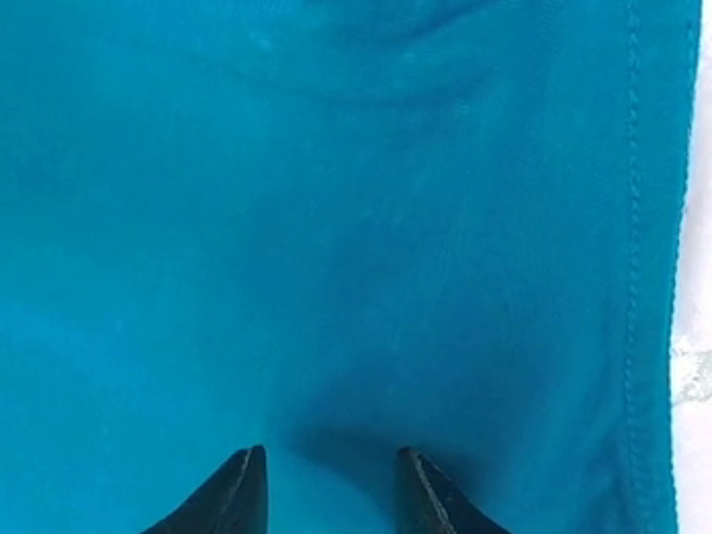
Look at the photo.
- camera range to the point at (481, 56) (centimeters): 13
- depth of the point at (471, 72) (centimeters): 13
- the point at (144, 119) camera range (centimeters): 14
